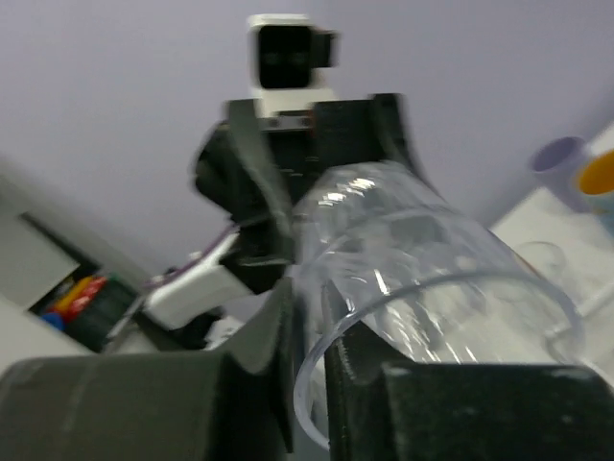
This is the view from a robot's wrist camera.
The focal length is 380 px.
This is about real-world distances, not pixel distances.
Quick check: how far is the spot at pixel x=253, y=127 from the spot at pixel x=104, y=123?
=> I get 21.6 in.
Tell me the distance from the viewpoint to the spot at pixel x=430, y=68.
=> The camera is 25.4 in from the spot at pixel x=430, y=68.
Work out how far the spot at pixel x=223, y=254 is from the spot at pixel x=34, y=261.
=> roughly 103.6 in
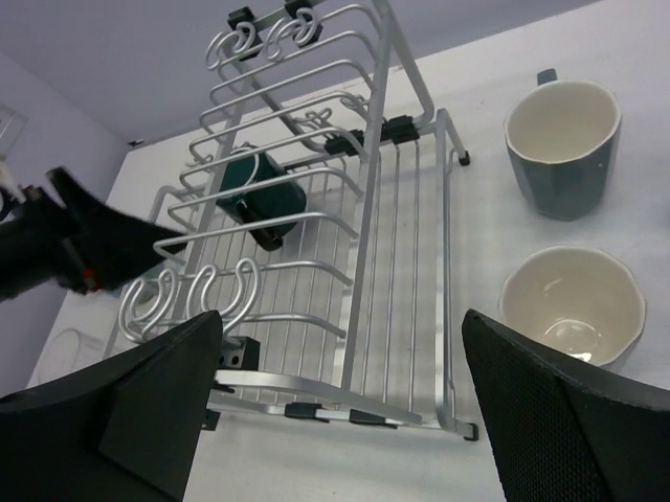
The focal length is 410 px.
Quick check: how far is the spot at pixel x=573, y=180 from the spot at pixel x=595, y=437?
=> I get 11.9 in.
Tell me the distance from the viewpoint to the spot at pixel x=642, y=369.
=> The camera is 12.5 in from the spot at pixel x=642, y=369.
Work out how far the spot at pixel x=140, y=224 is from the spot at pixel x=642, y=369.
=> roughly 16.5 in
